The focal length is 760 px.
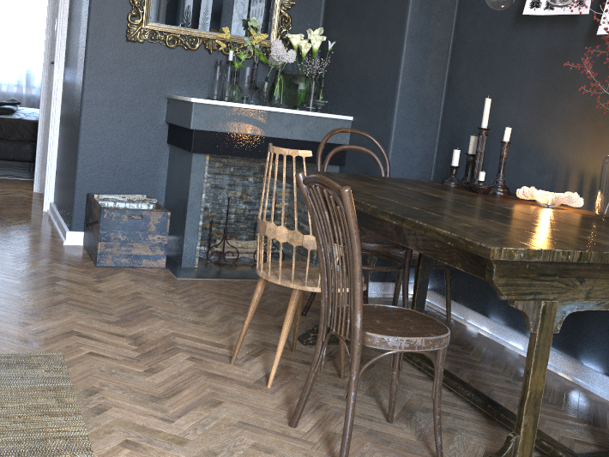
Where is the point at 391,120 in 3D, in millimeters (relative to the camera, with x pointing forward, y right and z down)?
(4130, 475, -590)

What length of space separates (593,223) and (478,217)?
0.50m

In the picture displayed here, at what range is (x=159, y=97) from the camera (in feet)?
15.4

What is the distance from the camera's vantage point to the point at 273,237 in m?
2.73

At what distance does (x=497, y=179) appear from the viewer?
10.8 feet

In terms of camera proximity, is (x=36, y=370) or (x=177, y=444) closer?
(x=177, y=444)

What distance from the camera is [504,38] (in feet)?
12.3

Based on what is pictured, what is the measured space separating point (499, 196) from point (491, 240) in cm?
132

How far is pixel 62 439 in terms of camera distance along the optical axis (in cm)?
214

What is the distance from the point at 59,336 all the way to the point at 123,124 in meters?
1.96

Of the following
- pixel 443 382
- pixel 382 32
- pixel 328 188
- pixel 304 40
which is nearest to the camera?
pixel 328 188

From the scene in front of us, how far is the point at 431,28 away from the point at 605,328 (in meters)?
1.87

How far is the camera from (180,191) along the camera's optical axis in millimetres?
4471

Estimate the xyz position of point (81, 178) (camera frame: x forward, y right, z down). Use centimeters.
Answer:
(459, -135, -30)

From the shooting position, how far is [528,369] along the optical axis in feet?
7.16

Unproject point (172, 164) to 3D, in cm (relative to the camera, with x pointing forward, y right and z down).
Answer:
(467, -81, -40)

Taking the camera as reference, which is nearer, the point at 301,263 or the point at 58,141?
the point at 301,263

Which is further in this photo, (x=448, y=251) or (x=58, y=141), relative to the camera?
(x=58, y=141)

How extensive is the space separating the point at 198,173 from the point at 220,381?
1.82 metres

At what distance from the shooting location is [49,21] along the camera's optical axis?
625 cm

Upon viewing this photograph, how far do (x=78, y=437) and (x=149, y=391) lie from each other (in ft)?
1.37

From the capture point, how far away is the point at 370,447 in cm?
234

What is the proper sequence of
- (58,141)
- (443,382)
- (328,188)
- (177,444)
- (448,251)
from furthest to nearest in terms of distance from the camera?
(58,141) > (443,382) > (448,251) > (177,444) > (328,188)
